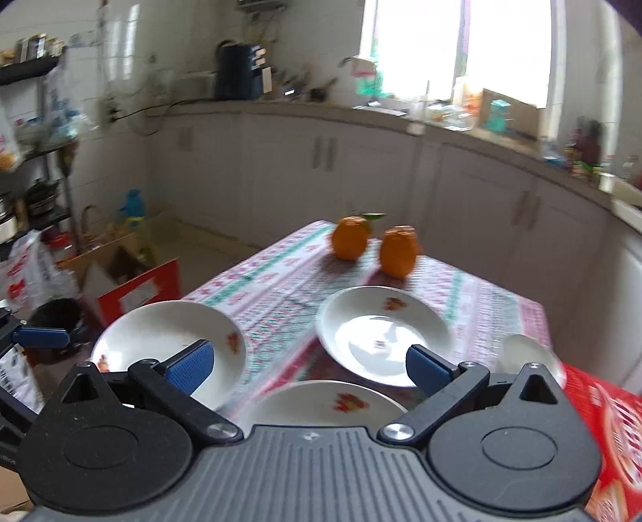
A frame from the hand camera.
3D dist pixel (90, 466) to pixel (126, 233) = 55.0 inches
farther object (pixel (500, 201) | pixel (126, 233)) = pixel (126, 233)
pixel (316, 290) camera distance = 18.8 inches
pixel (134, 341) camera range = 12.4 inches
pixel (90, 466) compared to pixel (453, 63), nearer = pixel (90, 466)
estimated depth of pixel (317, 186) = 49.0 inches
